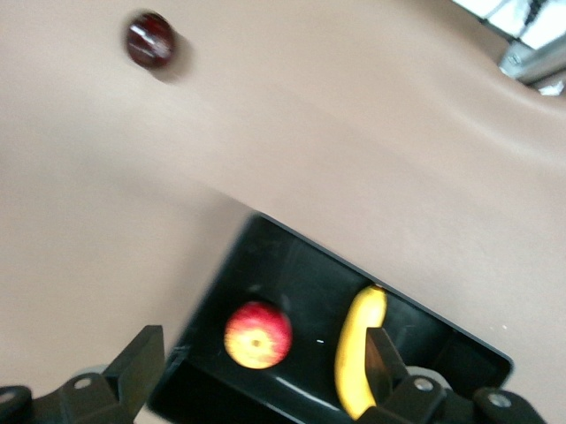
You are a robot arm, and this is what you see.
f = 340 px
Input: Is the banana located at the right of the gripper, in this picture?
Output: yes
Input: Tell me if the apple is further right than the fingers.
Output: no
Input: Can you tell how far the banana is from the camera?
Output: I'd estimate 41.7 centimetres.
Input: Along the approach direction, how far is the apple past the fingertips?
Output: 21.2 centimetres in the pointing direction.
